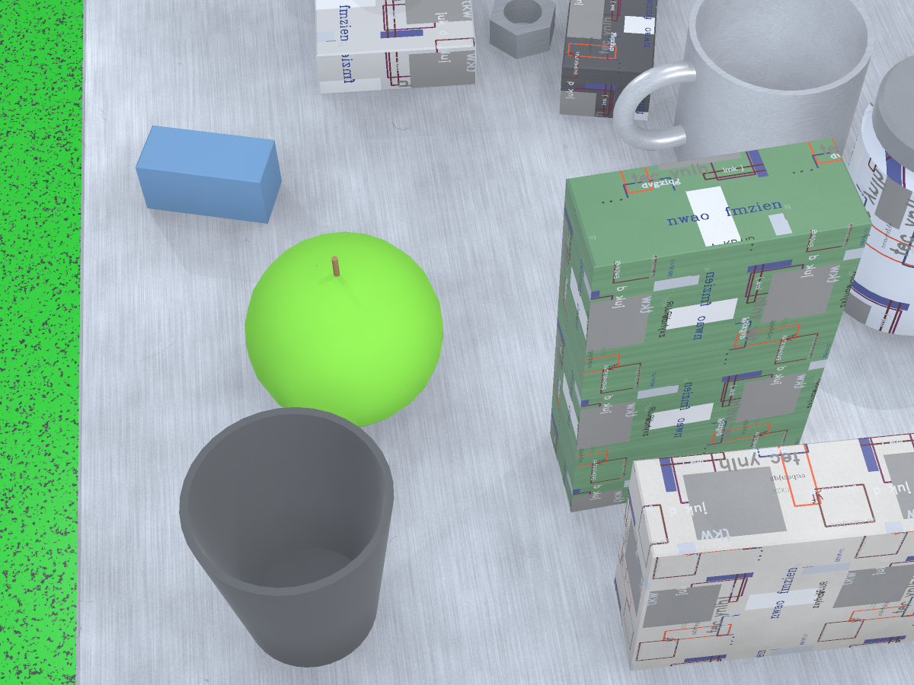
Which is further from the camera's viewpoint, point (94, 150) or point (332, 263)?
point (94, 150)

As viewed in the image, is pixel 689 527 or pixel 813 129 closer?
pixel 689 527

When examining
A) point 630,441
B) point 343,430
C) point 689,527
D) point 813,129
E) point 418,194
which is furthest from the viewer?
point 418,194

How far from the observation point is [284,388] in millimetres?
595

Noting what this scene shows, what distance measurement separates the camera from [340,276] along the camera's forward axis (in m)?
0.59

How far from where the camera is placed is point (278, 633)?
535mm

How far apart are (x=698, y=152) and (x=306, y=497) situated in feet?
0.87

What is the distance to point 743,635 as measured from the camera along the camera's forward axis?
1.813 feet

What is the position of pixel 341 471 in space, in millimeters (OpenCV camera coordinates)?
(-44, 49, 555)

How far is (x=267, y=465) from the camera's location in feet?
1.82

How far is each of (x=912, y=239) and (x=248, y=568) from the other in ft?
0.99

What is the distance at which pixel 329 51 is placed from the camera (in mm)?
735

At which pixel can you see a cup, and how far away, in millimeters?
[292, 529], 588 millimeters

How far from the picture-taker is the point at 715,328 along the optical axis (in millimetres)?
518

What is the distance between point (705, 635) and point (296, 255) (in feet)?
0.73

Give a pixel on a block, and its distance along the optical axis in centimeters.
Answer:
(209, 173), 68.4 centimeters

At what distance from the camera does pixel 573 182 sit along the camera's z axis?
1.628ft

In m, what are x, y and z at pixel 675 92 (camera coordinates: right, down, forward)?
(0.113, -0.129, 0.752)

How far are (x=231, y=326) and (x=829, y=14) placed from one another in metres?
0.32
